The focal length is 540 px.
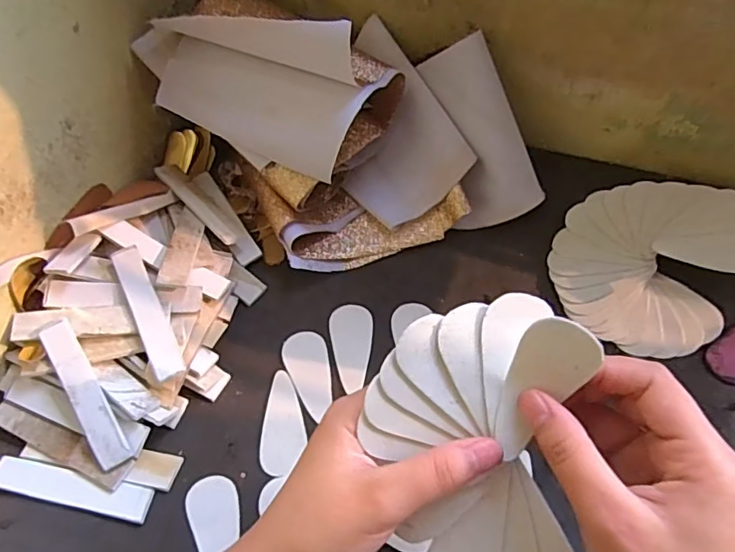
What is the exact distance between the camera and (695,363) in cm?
38.4

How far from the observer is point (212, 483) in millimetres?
345

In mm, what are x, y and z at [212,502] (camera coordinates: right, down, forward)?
(-99, 144, 340)

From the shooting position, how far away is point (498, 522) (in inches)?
10.06

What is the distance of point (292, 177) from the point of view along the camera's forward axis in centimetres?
41.5

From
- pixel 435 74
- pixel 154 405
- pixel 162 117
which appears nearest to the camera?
pixel 154 405

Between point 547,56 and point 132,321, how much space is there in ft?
1.184

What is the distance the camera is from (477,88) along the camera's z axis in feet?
1.348

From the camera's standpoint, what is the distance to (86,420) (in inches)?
13.56

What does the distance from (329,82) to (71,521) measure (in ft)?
1.071

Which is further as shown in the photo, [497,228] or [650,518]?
[497,228]

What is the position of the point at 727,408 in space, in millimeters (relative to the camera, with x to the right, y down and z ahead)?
(237, 87, 368)

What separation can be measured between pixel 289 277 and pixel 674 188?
30.1 centimetres

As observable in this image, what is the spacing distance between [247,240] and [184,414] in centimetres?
14.2

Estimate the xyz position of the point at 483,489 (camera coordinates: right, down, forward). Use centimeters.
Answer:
(5.4, 9.9, 25.6)

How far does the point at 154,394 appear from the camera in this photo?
1.189 feet

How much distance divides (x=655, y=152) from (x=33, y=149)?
1.545ft

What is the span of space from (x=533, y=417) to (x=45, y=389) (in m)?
0.323

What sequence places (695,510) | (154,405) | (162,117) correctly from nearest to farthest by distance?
(695,510), (154,405), (162,117)

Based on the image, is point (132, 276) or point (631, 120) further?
point (631, 120)

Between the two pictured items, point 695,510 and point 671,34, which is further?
point 671,34

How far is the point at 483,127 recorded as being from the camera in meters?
0.419

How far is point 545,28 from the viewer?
1.305ft
